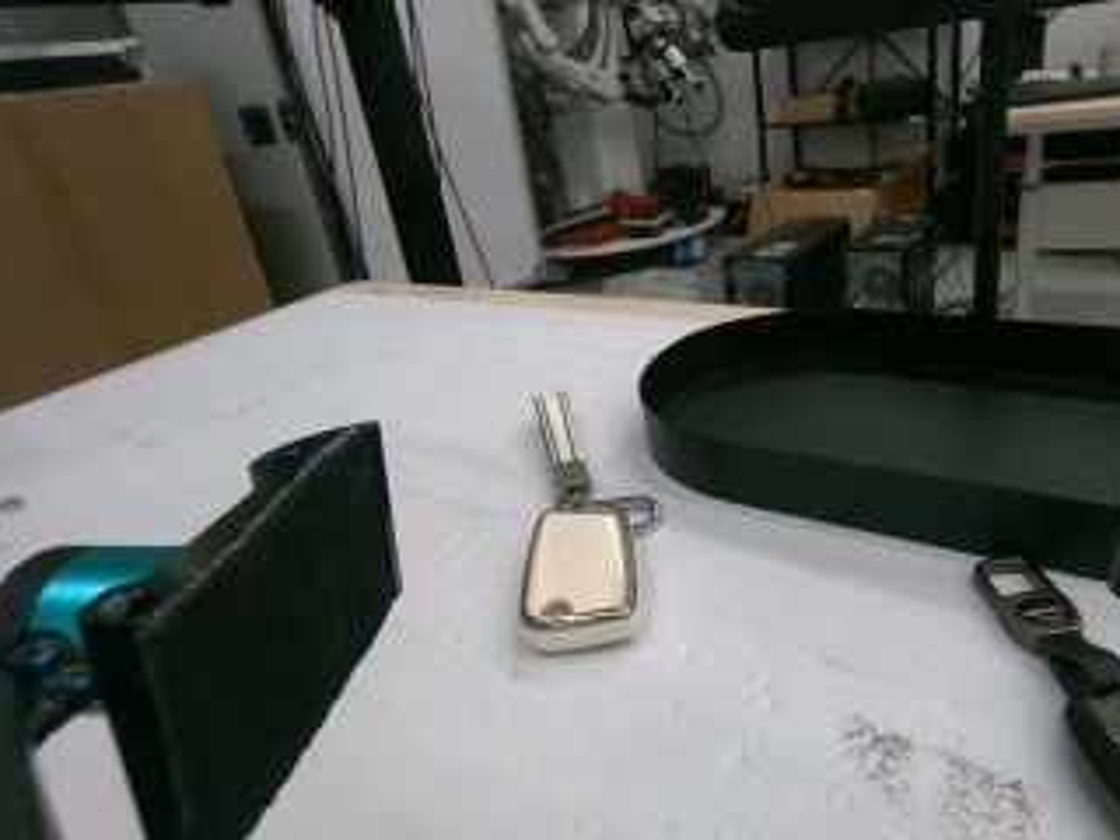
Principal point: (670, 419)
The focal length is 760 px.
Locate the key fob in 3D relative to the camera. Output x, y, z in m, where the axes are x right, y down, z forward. (-0.029, 0.063, 0.248)
